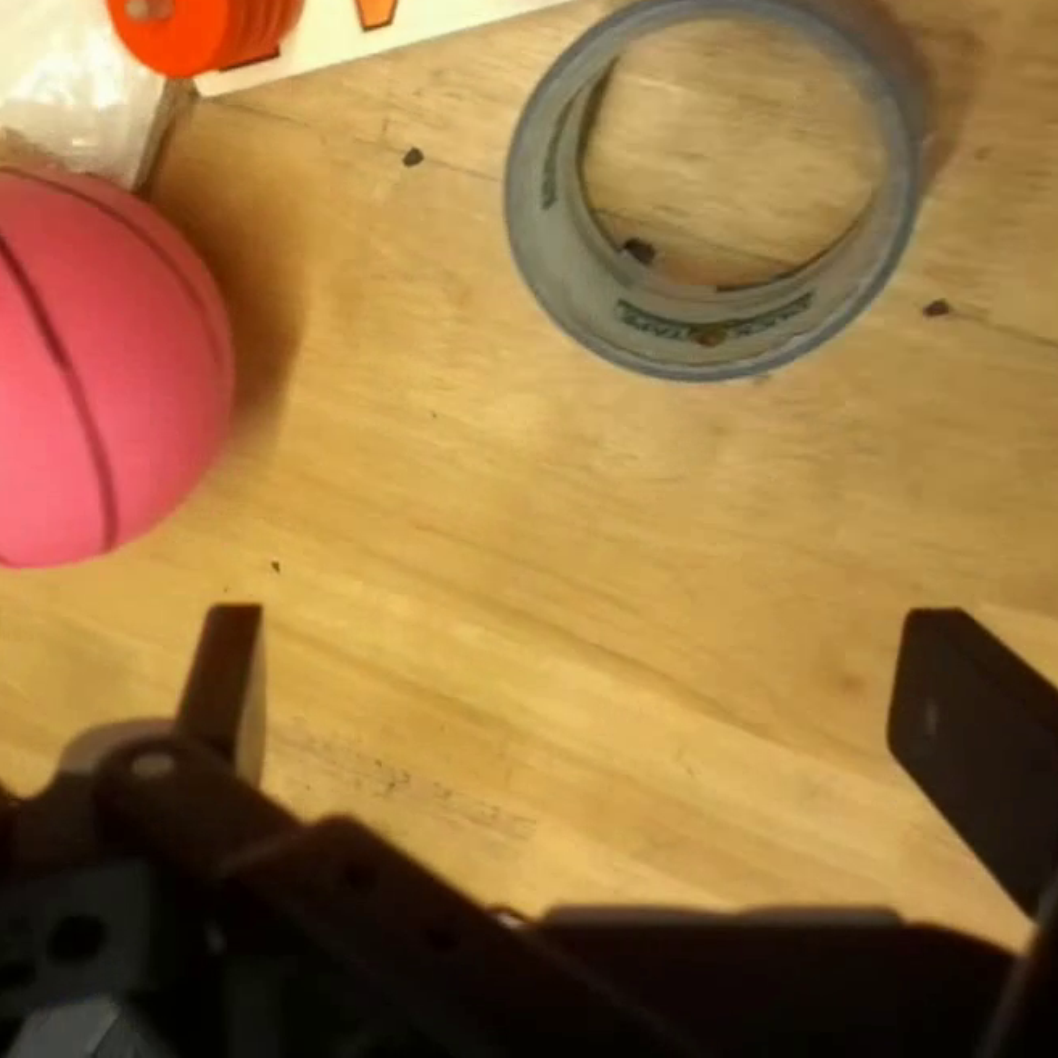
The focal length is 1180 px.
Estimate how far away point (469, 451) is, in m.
0.380
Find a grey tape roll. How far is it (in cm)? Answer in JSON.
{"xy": [723, 335], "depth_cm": 29.0}
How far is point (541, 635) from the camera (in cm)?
40.6
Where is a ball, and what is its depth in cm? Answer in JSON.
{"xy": [23, 330], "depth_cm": 30.3}
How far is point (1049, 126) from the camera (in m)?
0.274
